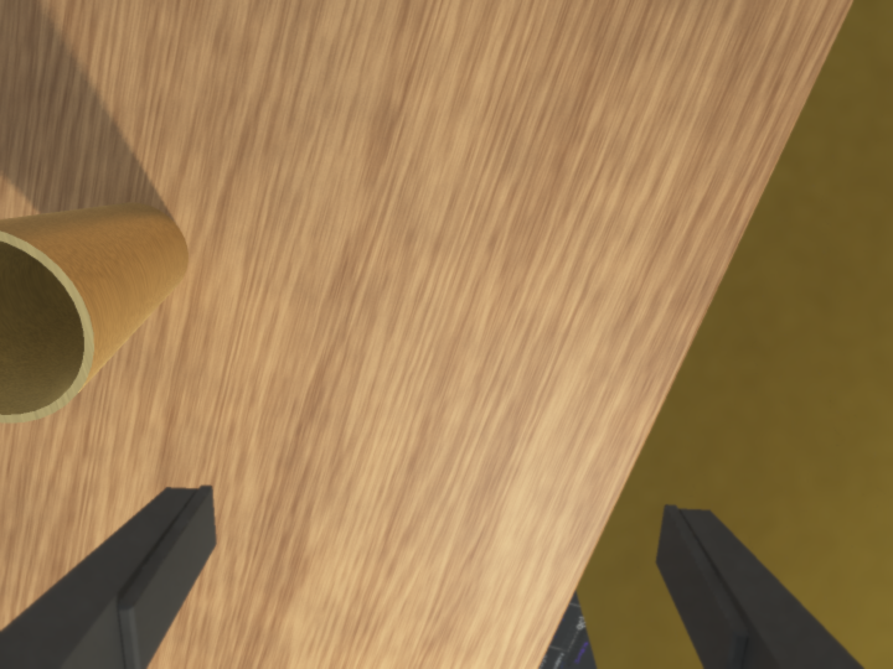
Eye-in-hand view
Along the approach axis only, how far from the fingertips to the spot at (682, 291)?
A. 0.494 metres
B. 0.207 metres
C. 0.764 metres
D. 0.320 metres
B
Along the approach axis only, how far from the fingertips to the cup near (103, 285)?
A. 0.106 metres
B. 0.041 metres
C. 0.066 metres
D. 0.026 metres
A
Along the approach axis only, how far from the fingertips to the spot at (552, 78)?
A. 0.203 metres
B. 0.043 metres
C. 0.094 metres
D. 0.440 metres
A
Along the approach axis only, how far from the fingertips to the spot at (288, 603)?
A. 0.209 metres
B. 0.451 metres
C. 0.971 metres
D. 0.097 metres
A
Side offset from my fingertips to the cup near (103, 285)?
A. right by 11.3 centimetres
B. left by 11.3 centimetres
B
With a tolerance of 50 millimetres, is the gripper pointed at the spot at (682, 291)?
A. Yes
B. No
B
